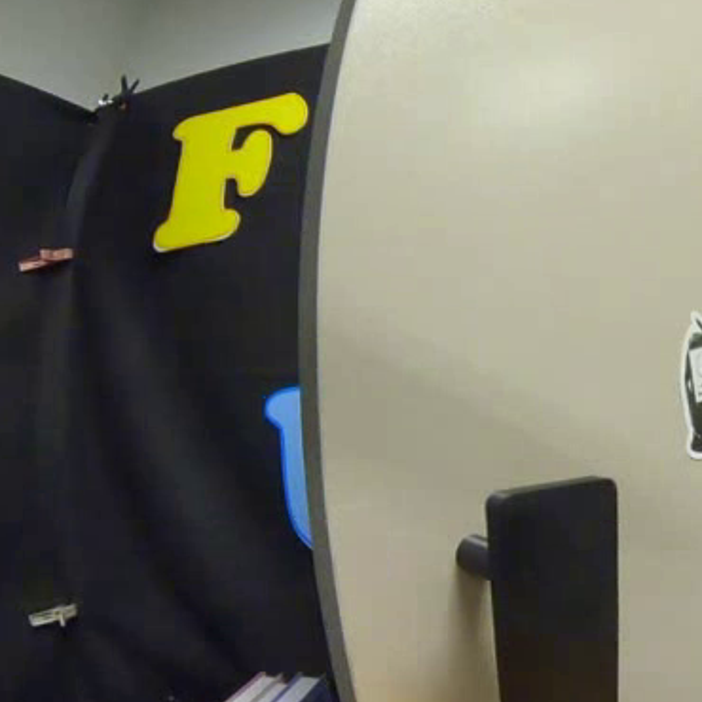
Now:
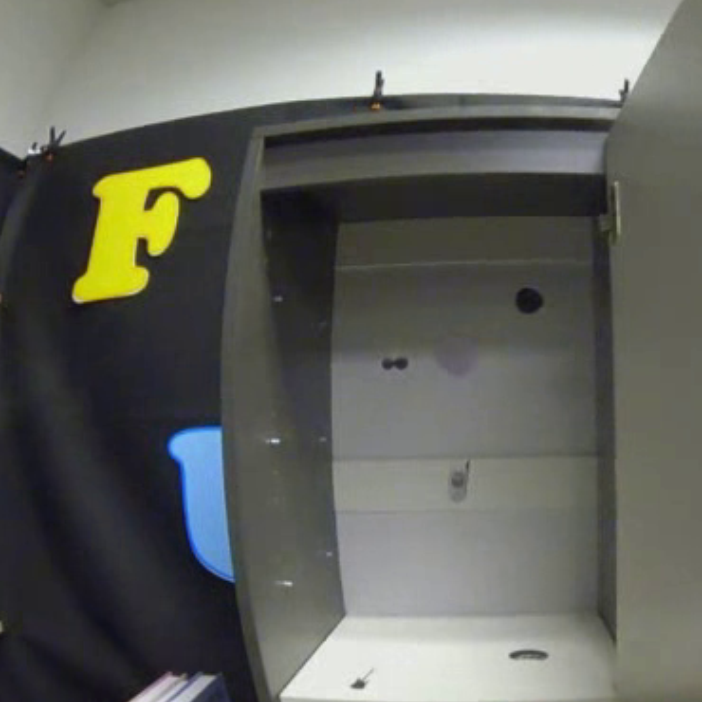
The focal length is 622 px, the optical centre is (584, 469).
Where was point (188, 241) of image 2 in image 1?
[283, 180]
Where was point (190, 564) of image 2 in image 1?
[290, 540]
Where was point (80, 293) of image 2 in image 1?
[162, 241]
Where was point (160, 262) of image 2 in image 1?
[253, 203]
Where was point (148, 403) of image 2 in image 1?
[245, 360]
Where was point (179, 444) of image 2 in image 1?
[275, 406]
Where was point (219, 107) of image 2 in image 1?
[307, 42]
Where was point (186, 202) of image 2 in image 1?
[280, 138]
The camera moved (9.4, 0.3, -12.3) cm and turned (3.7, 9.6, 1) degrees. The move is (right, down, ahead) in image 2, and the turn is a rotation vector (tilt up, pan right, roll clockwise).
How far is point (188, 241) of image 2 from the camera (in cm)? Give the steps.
In image 1: (283, 180)
Lens distortion: too large to triangulate
Depth ~ 82.7 cm
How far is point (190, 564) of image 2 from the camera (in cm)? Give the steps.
In image 1: (290, 540)
Lens distortion: too large to triangulate
Depth ~ 86.4 cm
